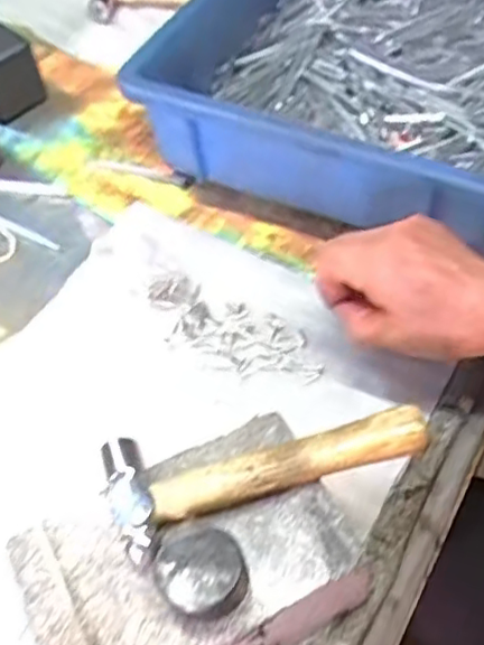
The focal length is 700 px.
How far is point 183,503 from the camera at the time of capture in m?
0.319

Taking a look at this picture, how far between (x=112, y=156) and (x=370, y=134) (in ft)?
0.681

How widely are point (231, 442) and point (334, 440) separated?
5.4 cm

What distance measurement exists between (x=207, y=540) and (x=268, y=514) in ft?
0.122

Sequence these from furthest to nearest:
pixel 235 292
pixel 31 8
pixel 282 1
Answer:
pixel 31 8 > pixel 282 1 > pixel 235 292

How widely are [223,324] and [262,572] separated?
0.214m

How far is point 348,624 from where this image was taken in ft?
1.073

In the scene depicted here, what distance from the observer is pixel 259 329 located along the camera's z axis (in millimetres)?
479

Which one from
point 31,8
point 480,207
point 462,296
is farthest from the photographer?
point 31,8

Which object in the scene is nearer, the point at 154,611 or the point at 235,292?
the point at 154,611

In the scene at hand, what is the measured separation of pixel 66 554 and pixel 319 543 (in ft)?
0.388

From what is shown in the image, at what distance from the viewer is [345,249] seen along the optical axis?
1.255 ft

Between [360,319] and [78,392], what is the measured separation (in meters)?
0.187

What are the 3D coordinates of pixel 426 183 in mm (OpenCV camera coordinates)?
(114, -83, 443)

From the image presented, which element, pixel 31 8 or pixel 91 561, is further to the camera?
pixel 31 8

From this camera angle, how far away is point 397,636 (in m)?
0.347

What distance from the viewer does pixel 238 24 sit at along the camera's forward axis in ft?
2.151

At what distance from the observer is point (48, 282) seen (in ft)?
1.757

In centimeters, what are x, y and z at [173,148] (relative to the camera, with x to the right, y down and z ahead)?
(-4.8, -12.3, 55.8)

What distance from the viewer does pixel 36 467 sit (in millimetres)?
429

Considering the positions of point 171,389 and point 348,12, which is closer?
point 171,389

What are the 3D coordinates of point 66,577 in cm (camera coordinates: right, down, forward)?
(-8.0, 11.7, 31.6)

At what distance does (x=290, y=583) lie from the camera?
0.299 m
